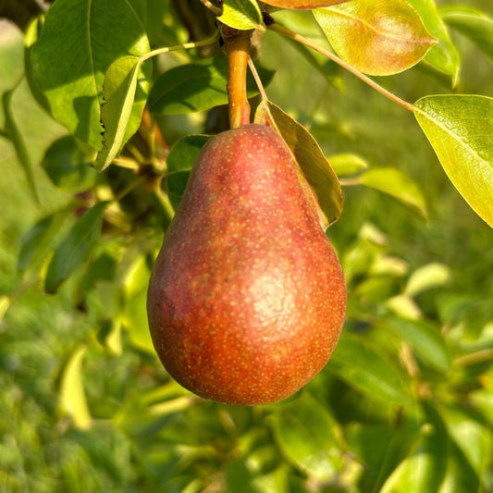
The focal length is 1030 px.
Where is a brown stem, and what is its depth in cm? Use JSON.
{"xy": [237, 74], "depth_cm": 33.8}
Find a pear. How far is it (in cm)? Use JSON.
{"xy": [244, 277], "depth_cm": 31.9}
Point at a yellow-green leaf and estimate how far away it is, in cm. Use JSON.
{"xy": [306, 160], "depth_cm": 36.2}
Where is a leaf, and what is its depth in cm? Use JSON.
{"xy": [196, 87], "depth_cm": 40.5}
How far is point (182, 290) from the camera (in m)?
0.32
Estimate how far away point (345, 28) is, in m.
0.36
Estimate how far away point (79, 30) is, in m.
0.37
